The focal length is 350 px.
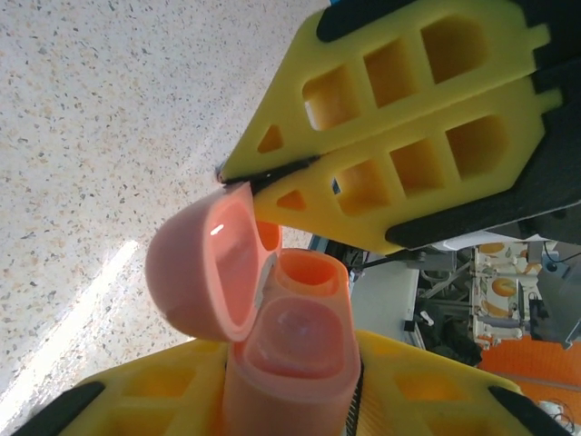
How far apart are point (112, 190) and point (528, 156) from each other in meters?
0.230

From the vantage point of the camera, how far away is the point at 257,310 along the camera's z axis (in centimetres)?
6.7

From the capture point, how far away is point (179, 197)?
10.95 inches

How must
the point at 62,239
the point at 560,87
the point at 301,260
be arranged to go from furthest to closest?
the point at 62,239 → the point at 301,260 → the point at 560,87

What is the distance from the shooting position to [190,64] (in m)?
0.291

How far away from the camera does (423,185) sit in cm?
7.4

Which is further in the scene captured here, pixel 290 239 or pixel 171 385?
pixel 290 239

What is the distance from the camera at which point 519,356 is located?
304.8cm

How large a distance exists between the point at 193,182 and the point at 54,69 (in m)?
0.120

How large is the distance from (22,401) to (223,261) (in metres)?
0.197

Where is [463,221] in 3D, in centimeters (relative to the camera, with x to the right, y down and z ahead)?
(3.4, 0.1, 7.0)

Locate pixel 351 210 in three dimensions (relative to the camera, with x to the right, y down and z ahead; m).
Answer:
(0.013, -0.002, 0.077)

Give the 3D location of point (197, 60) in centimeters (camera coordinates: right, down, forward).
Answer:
(-7.9, -13.3, 29.8)

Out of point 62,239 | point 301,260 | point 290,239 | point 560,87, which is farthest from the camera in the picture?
point 290,239

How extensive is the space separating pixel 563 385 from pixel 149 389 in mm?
3983

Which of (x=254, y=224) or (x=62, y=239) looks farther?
(x=62, y=239)

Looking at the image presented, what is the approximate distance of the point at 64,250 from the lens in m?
0.203

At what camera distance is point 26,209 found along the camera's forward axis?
7.38 inches

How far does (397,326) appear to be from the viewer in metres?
0.850

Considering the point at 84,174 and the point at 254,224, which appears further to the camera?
the point at 84,174

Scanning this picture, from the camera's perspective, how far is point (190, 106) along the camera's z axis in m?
0.291

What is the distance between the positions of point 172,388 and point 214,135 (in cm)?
27.4

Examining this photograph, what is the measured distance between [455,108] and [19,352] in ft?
0.747
